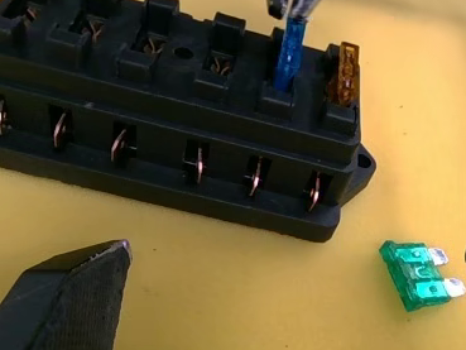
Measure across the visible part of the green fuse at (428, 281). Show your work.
True size ≈ 1.7 cm
Opposite edges: (410, 243), (438, 303)
Apparent size = √((438 − 410)² + (303 − 243)²) = 66 px
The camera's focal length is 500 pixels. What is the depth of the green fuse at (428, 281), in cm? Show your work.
Distance = focal length × true size / apparent size = 500 × 1.7 / 66 = 12.9 cm
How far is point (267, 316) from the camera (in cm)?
10.9
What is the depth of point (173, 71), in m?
0.117
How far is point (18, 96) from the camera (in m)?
0.114
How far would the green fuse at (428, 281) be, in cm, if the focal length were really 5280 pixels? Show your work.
Distance = focal length × true size / apparent size = 5280 × 1.7 / 66 = 136.0 cm
